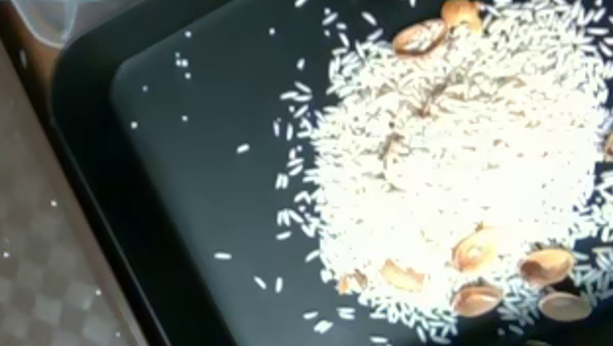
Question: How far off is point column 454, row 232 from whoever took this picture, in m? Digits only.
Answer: 0.257

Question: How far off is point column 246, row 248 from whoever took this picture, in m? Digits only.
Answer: 0.262

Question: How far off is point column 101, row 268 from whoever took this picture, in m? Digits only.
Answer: 0.266

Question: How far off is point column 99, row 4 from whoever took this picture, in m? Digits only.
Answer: 0.246

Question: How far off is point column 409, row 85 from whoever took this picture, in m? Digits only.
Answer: 0.250

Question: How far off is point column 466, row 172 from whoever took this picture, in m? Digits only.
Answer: 0.254

